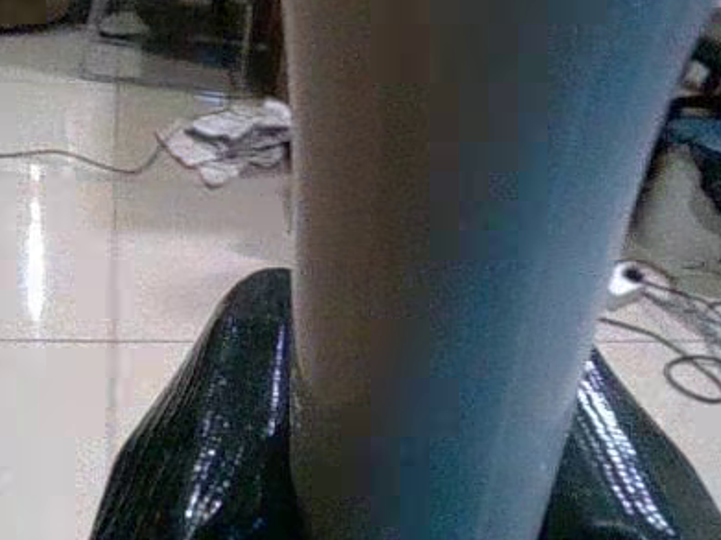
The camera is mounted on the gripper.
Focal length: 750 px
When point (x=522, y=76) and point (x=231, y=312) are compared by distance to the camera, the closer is point (x=522, y=76).
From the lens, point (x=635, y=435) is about 6.5 cm away.
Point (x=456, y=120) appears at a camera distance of 5.2 cm.
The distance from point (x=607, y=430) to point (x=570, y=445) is 0.4 cm.
